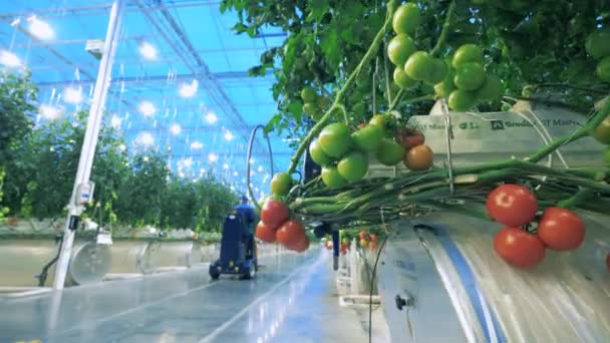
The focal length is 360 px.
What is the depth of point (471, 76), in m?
0.552
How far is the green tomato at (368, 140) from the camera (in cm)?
53.9
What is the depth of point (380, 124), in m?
0.591
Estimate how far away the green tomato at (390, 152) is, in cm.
58.2
